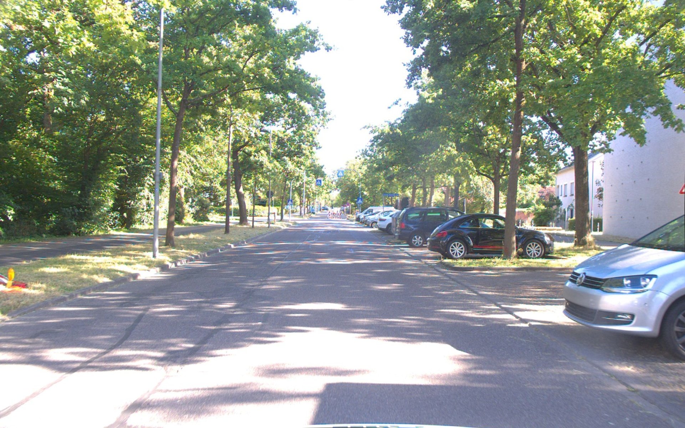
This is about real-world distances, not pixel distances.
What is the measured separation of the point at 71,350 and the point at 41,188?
22642mm

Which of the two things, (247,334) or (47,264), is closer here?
(247,334)

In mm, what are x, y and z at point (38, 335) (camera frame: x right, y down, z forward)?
(-3887, 1494, 7233)

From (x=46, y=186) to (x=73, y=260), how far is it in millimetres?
12471

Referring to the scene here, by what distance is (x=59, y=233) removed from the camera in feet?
86.4

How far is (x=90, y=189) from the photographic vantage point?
2709 centimetres

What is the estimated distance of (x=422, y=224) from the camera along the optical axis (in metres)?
25.6

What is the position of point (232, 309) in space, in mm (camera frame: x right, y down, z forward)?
(-1837, 1491, 9123)

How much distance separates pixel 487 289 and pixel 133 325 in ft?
22.1

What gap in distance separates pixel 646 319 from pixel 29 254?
656 inches

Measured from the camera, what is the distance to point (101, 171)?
27985 mm

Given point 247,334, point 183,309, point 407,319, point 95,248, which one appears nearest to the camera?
point 247,334

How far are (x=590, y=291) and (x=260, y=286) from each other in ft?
23.0

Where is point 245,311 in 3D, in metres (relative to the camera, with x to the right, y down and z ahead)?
(-1.59, 1.49, 8.93)

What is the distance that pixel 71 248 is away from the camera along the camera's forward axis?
1952 cm

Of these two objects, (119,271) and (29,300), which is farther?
(119,271)

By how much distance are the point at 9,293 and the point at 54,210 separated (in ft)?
60.1

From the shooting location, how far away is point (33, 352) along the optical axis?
6.30m

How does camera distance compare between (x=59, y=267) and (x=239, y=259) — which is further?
(x=239, y=259)

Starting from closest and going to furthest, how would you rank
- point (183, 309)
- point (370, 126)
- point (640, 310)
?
point (640, 310), point (183, 309), point (370, 126)

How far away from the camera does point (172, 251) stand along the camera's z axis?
780 inches

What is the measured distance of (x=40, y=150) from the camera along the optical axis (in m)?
30.6

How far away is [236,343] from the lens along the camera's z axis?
6662mm
